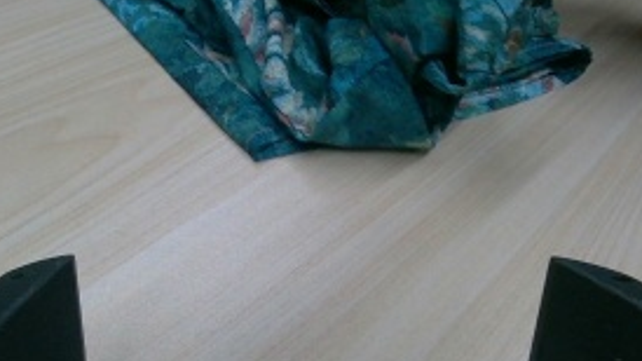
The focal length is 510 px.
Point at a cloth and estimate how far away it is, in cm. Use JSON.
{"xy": [340, 55], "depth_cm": 19.1}
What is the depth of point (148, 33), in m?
0.228
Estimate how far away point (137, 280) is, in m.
0.155
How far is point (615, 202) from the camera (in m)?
0.188
